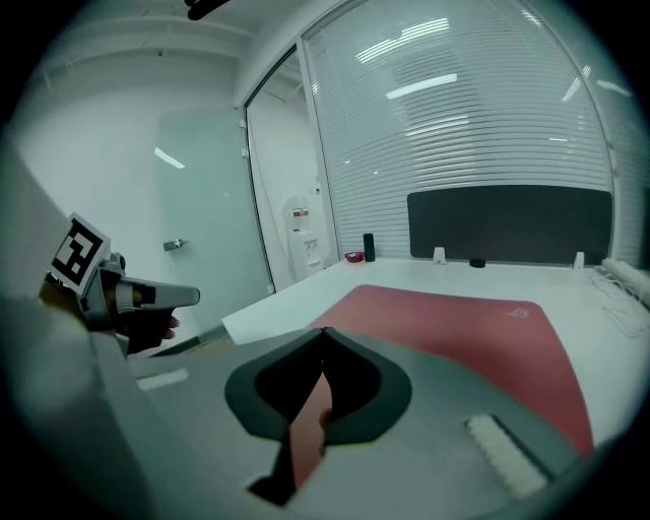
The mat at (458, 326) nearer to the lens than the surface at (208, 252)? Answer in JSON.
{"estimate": true}
